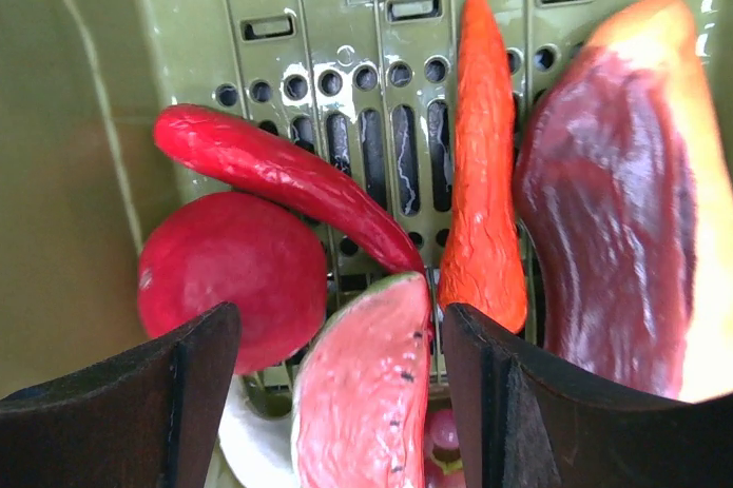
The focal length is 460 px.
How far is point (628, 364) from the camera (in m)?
0.185
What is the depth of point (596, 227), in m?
0.180
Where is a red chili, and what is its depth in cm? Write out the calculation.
Pixel: (205, 137)
Endpoints: (161, 114), (413, 245)
Span in the image = sqrt((413 - 161)^2 + (245 - 114)^2) = 284 px
Real span: about 11.9 cm
Depth = focal length * real span / span in the image = 460 * 11.9 / 284 = 19.3 cm
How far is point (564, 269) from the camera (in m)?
0.184
